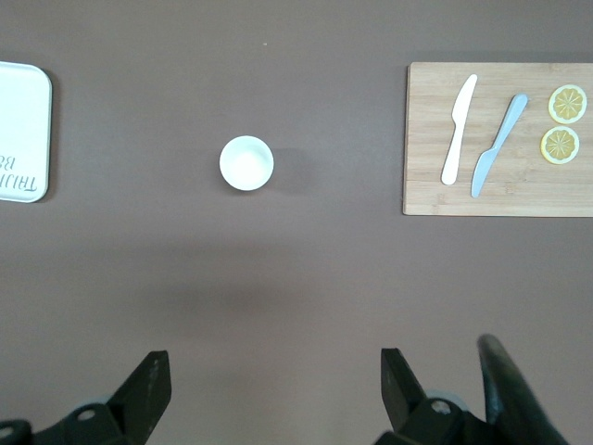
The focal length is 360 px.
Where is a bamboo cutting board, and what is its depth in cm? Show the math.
Pixel: (523, 185)
Opposite edges: (498, 215), (499, 63)
Size in pixels = sqrt((499 - 498)^2 + (215 - 63)^2) = 152 px
Physical size: about 23.7 cm
Depth = focal length * physical size / size in pixels = 360 * 23.7 / 152 = 56.1 cm
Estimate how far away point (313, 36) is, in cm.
56.7
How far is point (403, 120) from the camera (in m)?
0.576
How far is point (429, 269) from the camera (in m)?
0.594
